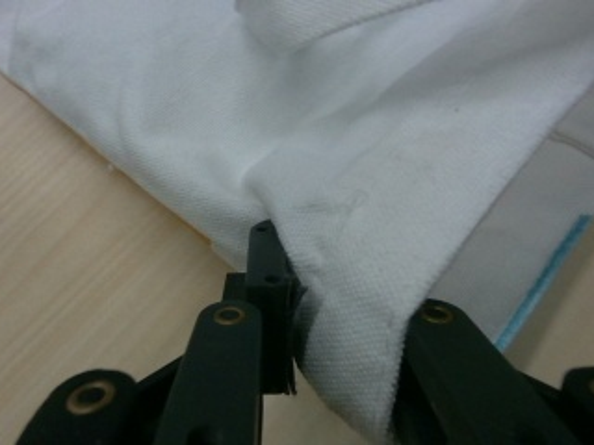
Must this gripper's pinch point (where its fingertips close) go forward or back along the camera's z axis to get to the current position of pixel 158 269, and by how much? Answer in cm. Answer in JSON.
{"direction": "forward", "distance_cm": 4.1}

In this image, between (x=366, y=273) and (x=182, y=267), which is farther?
(x=182, y=267)

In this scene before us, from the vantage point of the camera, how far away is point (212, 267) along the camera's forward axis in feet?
0.499

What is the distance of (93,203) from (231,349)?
14.2 cm

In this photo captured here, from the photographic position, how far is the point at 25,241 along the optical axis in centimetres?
17.3

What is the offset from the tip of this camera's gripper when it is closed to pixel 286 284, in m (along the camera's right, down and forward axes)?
(-0.005, 0.005, -0.035)

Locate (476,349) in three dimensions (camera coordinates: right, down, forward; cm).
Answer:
(2.8, 2.0, 6.4)

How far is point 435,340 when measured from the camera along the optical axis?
67 millimetres

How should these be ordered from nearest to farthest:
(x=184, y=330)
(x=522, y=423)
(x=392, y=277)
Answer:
1. (x=522, y=423)
2. (x=392, y=277)
3. (x=184, y=330)

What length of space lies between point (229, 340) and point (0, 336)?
0.140m

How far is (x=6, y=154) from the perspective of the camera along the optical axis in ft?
0.667

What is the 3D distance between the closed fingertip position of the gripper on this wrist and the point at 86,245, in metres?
0.106

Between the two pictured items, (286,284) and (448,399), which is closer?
(448,399)

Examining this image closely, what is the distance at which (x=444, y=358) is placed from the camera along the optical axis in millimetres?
62

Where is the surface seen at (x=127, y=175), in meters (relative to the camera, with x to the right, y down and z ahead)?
(-0.078, -0.022, 0.181)

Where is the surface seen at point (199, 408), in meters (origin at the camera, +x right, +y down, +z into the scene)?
(-0.013, 0.024, 0.051)

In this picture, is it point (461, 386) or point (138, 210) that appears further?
point (138, 210)

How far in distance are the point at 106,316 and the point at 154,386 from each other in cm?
9.8

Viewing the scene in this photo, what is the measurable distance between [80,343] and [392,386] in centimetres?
12.3

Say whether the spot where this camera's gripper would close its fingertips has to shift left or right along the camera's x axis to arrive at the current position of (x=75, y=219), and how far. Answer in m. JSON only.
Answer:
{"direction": "left", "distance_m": 0.102}

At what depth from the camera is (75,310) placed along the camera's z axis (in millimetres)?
152

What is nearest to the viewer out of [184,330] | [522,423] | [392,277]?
[522,423]

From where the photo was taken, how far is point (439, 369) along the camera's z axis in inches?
2.36

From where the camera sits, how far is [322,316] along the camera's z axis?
81 millimetres

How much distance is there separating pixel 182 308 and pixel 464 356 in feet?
0.352

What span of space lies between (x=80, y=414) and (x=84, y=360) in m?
0.103

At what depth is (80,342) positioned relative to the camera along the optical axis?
14.5 centimetres
